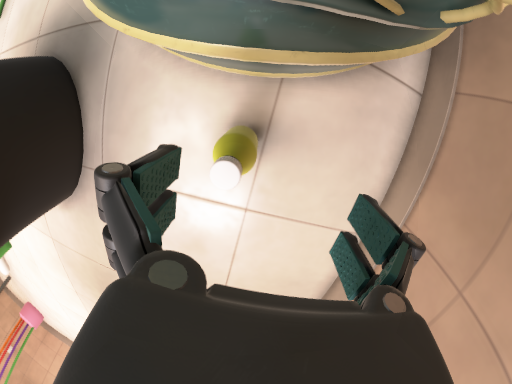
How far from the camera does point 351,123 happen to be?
313mm

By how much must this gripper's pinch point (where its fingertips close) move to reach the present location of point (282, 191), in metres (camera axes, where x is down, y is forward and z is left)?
(-0.010, 0.240, -0.042)

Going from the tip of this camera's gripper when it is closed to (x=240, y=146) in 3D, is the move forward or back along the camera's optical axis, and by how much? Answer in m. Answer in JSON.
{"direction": "forward", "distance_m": 0.095}

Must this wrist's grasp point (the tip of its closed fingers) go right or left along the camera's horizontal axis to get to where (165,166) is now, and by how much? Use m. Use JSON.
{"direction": "left", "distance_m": 0.050}

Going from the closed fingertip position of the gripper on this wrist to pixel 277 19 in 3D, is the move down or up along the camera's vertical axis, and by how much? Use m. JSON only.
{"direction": "up", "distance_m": 0.129}

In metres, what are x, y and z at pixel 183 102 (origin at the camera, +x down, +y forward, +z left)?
(-0.147, 0.305, 0.119)

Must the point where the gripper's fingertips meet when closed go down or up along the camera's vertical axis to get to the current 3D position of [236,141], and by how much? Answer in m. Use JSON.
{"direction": "up", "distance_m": 0.066}

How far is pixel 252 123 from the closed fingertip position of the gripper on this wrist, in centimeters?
22.5

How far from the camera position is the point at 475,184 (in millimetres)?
165

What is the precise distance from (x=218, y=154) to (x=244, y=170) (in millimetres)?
33

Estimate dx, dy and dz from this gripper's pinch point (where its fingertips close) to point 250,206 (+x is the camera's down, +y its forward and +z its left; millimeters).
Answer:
(18, 255, 16)

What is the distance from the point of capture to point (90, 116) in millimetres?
308

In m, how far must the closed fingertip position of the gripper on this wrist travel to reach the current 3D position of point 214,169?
0.077

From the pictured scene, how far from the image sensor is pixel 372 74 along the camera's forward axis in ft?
0.897

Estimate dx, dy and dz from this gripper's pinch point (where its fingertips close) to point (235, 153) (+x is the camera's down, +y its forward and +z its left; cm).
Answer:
(-4.9, 8.2, 2.7)

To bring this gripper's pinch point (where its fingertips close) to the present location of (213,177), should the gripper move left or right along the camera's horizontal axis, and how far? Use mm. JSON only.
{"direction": "left", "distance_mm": 45}

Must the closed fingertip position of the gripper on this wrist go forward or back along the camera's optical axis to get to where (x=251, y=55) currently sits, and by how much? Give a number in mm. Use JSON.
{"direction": "forward", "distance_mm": 22}

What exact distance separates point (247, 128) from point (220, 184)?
0.468 ft

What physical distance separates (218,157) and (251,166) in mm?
49

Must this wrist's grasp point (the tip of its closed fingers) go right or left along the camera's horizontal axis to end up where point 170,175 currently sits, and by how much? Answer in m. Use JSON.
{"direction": "left", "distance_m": 0.052}
